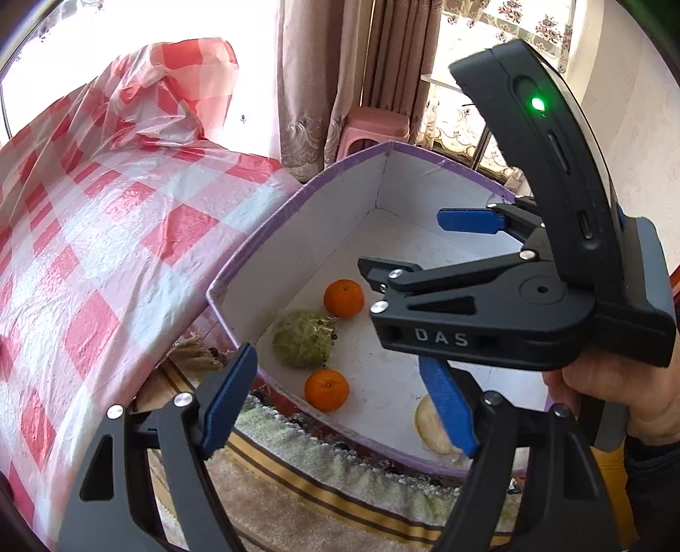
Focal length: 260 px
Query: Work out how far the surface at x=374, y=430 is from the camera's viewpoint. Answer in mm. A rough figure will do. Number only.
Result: 208
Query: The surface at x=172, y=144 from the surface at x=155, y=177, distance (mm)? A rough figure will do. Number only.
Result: 61
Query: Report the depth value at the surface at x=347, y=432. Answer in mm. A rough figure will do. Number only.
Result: 112
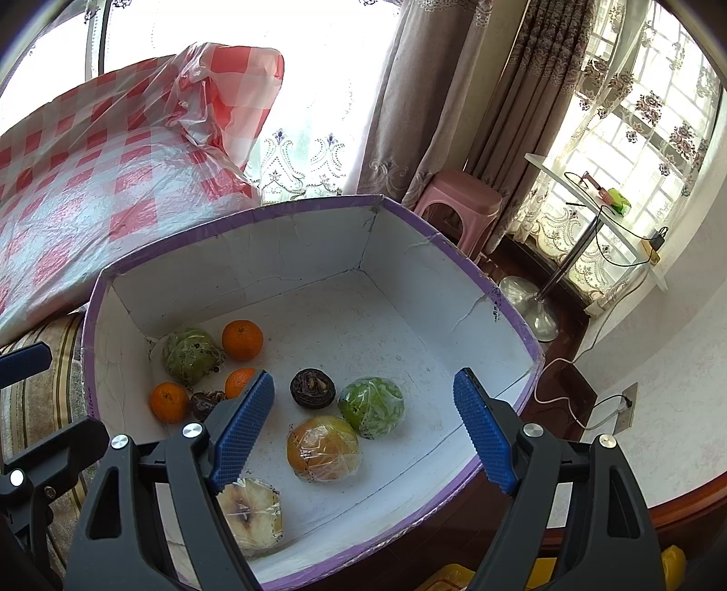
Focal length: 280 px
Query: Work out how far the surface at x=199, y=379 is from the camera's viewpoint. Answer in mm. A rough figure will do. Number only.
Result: 227
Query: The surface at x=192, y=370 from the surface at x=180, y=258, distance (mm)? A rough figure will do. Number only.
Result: 101
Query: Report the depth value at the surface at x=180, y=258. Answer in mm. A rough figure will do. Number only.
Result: 205
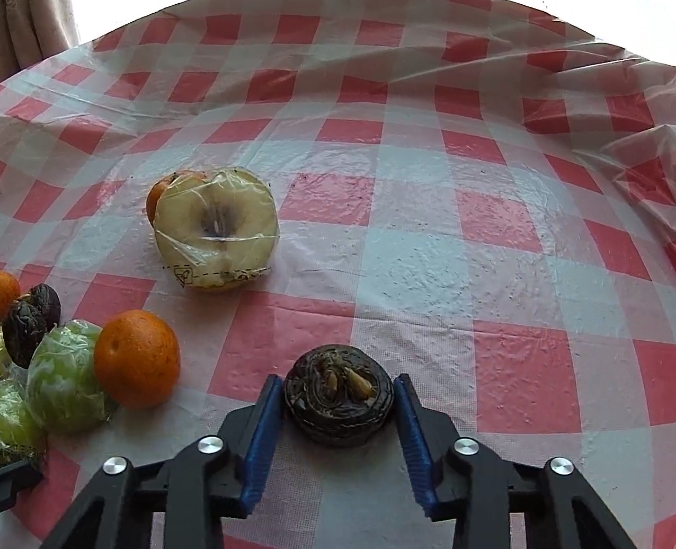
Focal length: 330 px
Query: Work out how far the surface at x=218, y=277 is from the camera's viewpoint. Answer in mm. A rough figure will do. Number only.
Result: 142
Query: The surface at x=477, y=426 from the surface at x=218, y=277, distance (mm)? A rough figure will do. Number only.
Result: 130
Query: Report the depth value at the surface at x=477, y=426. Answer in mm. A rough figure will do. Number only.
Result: 113
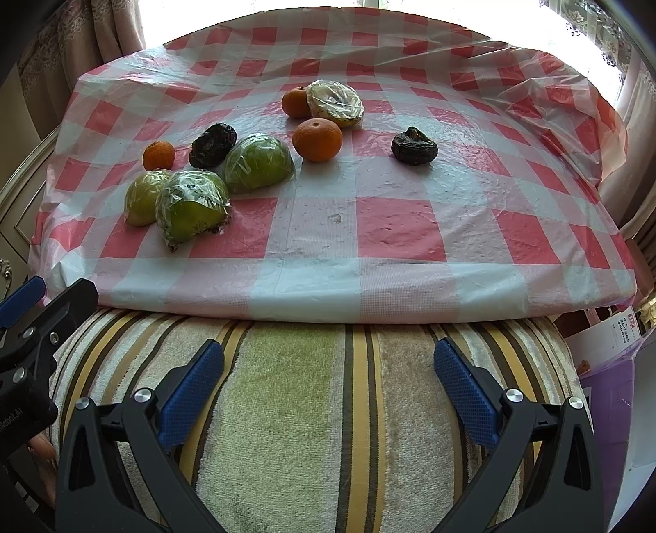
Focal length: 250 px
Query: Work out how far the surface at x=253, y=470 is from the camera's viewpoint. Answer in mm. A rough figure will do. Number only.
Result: 69
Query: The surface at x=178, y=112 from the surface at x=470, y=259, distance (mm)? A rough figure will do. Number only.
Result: 475
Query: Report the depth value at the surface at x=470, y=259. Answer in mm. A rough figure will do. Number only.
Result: 145
